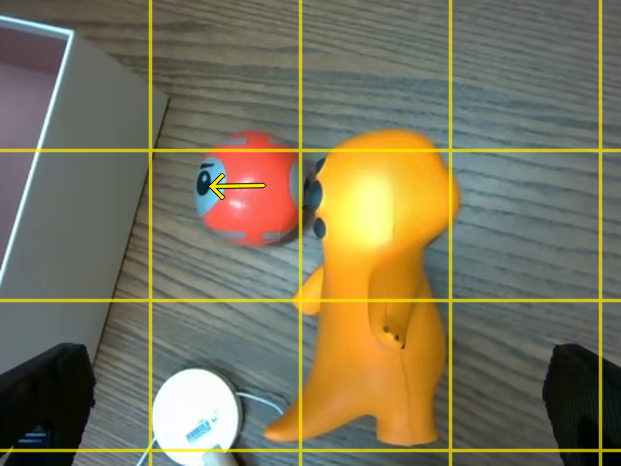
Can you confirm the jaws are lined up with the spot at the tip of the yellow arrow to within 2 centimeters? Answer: Nope
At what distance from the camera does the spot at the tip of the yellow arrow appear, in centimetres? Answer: 22.8 centimeters
